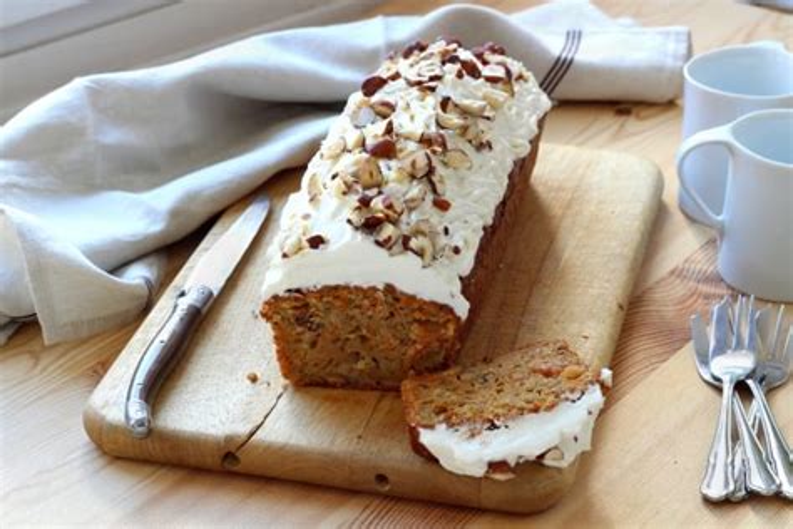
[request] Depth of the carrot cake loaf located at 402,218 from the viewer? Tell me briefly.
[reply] Depth: 89.3 cm.
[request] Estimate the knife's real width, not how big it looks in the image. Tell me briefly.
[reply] I'd put it at 1.7 cm.
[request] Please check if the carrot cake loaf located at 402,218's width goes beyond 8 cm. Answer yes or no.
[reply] yes
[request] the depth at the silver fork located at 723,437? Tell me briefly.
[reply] Maybe 85.8 cm.
